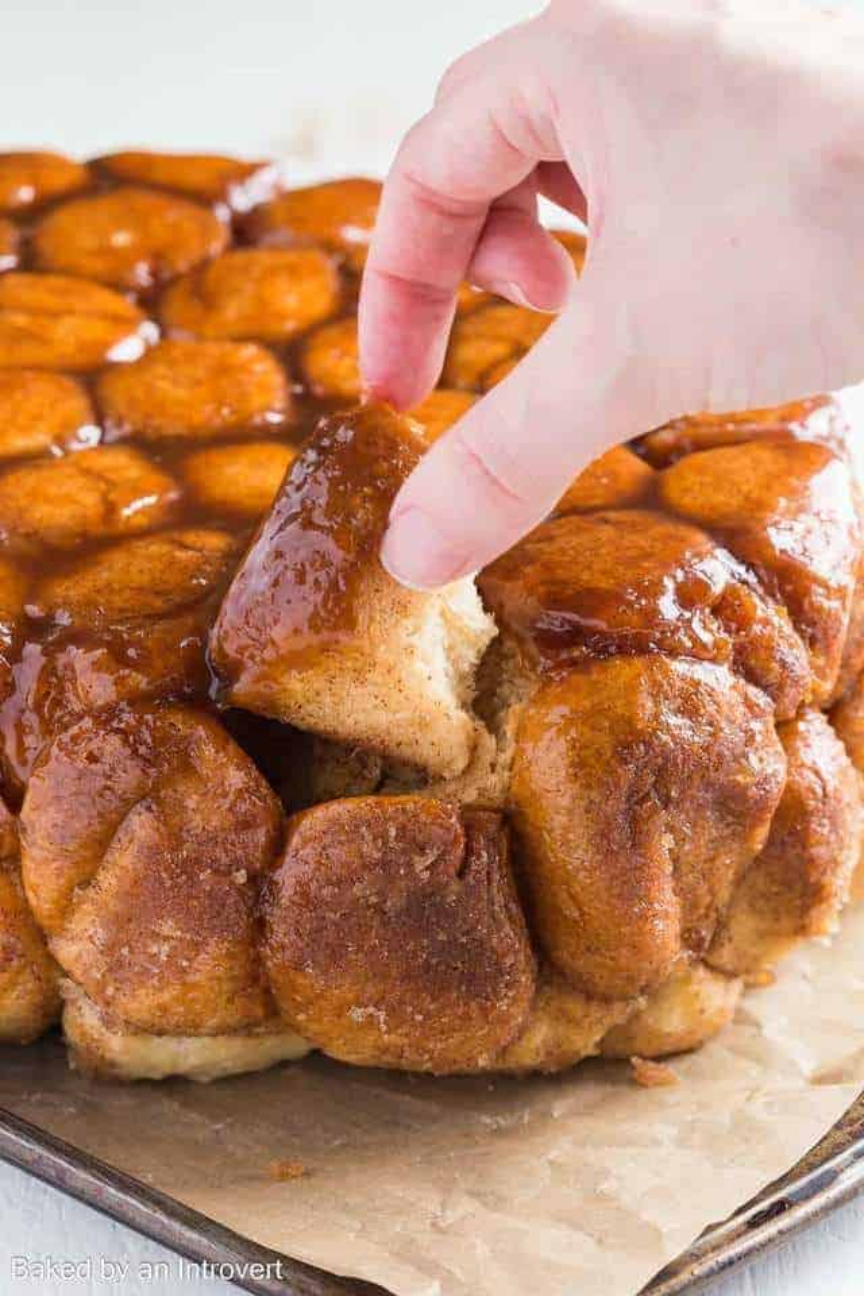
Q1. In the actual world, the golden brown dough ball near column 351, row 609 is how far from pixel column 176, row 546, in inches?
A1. I'd say 2.1in.

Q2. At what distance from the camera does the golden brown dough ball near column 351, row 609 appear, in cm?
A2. 49.8cm, roughly.

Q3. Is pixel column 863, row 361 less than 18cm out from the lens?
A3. No

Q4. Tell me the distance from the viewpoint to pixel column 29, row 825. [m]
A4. Close to 0.508m.

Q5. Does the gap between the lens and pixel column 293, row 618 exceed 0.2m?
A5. Yes

